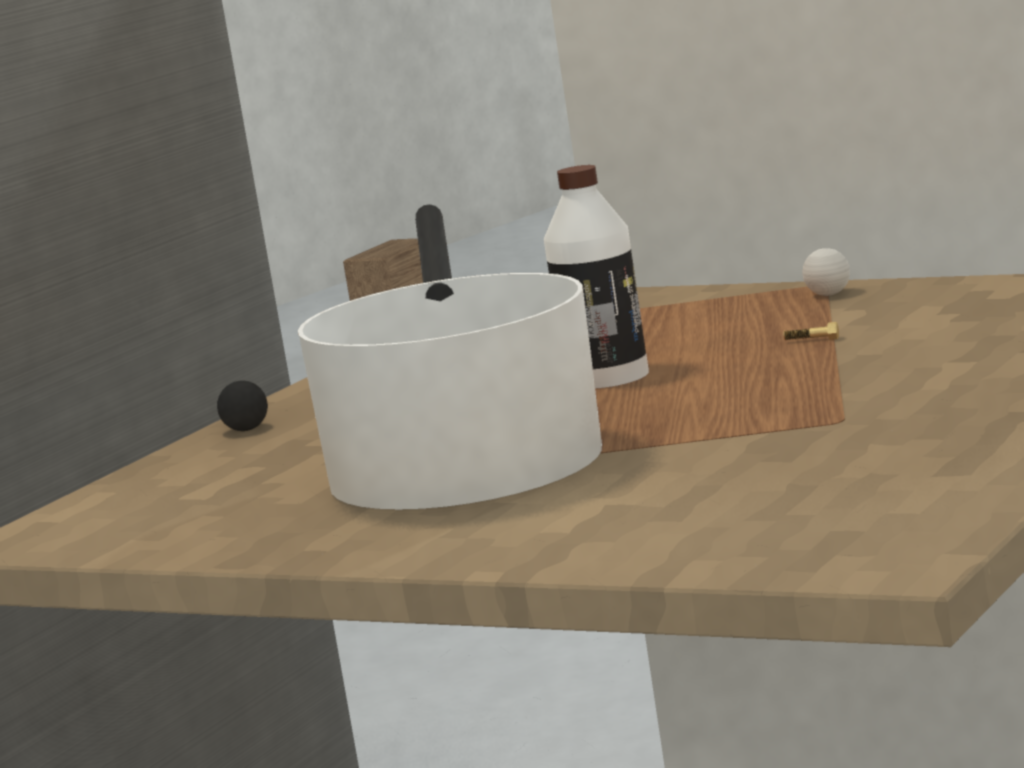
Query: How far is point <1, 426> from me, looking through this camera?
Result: 221 centimeters.
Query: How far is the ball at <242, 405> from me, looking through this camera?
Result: 200 centimeters.
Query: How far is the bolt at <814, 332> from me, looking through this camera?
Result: 201 centimeters.
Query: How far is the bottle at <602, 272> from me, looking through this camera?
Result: 195 centimeters.
